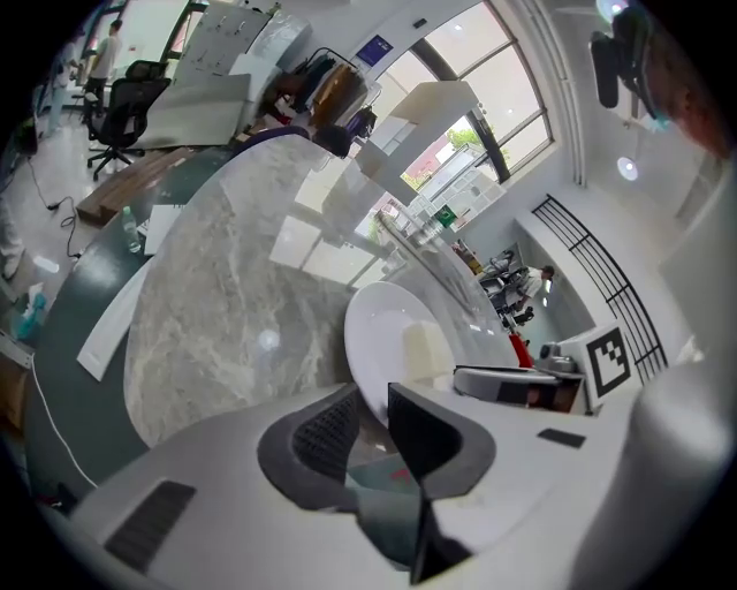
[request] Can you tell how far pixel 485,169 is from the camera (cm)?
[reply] 303.9
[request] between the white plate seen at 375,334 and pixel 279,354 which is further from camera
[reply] white plate seen at 375,334
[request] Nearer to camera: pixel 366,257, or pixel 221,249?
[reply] pixel 221,249
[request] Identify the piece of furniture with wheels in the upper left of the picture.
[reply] It is a black office chair.
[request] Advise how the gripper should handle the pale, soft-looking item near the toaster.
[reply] Grip it lightly by its edges so it isn't squashed or torn.
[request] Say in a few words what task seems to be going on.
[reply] Handling food and tableware with a gripper.
